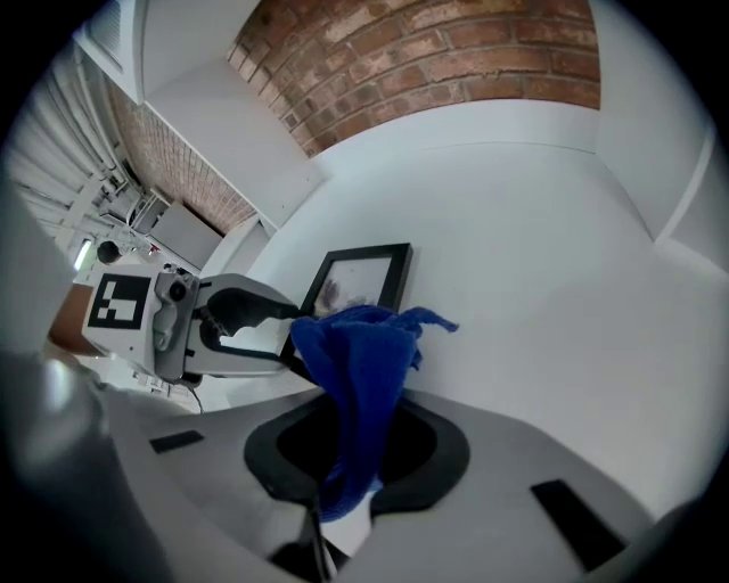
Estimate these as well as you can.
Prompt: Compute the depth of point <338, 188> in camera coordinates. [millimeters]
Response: Roughly 375 mm.

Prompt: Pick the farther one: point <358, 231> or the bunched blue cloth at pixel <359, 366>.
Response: Point <358, 231>.

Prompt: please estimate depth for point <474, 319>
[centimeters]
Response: Roughly 11.3 cm.

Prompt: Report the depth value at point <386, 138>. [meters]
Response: Roughly 0.301 m.

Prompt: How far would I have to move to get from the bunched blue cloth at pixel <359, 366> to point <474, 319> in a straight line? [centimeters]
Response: Roughly 9.2 cm.

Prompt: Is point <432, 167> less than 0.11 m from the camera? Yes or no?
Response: No.

